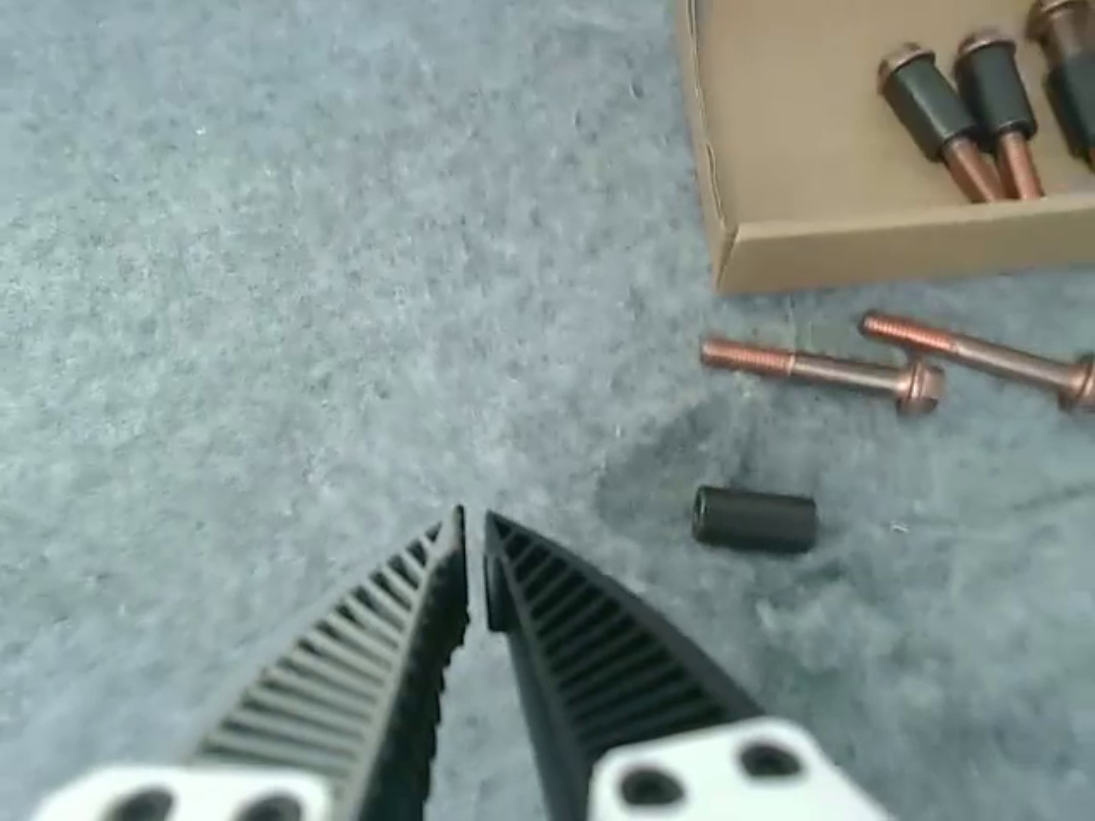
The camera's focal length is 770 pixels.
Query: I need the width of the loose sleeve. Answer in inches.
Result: 0.7 inches
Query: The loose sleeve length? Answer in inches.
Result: 1.3 inches
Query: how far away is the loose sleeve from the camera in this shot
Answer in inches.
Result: 8.5 inches
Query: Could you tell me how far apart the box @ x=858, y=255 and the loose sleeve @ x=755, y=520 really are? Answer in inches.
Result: 3.3 inches
